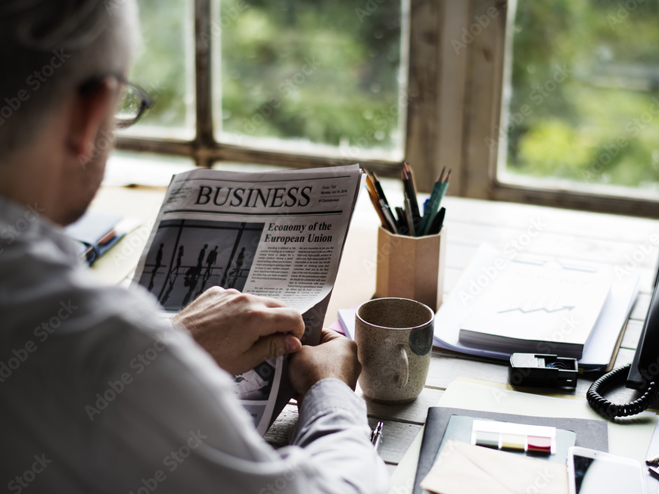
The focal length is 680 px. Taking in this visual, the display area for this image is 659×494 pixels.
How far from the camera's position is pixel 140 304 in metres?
0.50

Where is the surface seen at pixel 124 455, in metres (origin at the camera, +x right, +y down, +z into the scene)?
(-0.14, 0.14, 0.46)

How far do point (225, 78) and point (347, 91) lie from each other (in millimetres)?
501

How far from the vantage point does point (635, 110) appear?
234 cm

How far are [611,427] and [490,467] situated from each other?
0.63ft

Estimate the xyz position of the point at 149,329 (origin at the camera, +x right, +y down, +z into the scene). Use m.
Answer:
(-0.13, 0.06, 0.47)

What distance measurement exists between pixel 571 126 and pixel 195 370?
2.23 metres

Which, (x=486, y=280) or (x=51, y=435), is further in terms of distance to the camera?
(x=486, y=280)

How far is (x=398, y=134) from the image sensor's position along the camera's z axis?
2543 millimetres

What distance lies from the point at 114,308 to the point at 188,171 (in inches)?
25.7

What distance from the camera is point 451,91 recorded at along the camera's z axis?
7.78ft

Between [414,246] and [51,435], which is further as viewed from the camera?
[414,246]

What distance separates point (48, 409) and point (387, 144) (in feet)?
7.27

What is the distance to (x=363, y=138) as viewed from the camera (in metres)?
2.63

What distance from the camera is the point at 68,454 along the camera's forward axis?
1.52 feet

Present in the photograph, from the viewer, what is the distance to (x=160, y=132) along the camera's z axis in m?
2.86

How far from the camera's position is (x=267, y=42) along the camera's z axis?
105 inches

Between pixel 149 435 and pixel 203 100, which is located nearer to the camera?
pixel 149 435

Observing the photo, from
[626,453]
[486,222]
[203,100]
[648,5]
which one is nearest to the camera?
[626,453]

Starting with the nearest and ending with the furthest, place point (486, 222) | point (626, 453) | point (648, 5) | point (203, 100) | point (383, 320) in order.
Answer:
point (626, 453) < point (383, 320) < point (486, 222) < point (648, 5) < point (203, 100)

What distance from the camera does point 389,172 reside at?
2591mm

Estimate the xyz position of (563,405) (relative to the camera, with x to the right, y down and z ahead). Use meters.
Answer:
(0.29, 0.20, 0.85)

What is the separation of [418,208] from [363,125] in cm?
156
